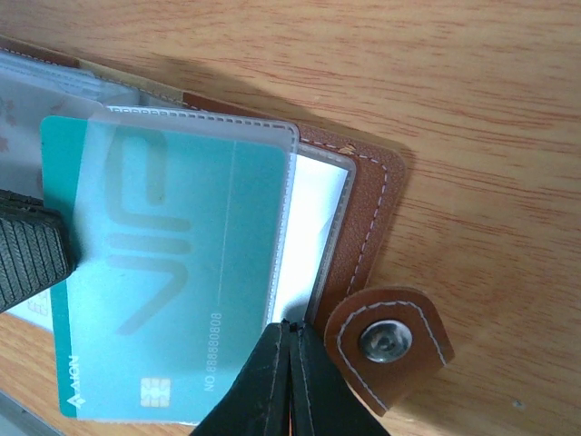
From the teal card seen at column 154, row 301 to pixel column 472, row 141 it is 8 centimeters.
Measured in 3D, the distance from pixel column 388, row 31 to pixel column 534, row 53 is 3 centimeters.
In terms of distance to the camera, between pixel column 472, row 141 and pixel column 227, row 382 the larger belongs to pixel column 227, row 382.
Looking at pixel column 388, row 31 and the teal card seen at column 154, row 301, what sits nearer the lens is pixel column 388, row 31.
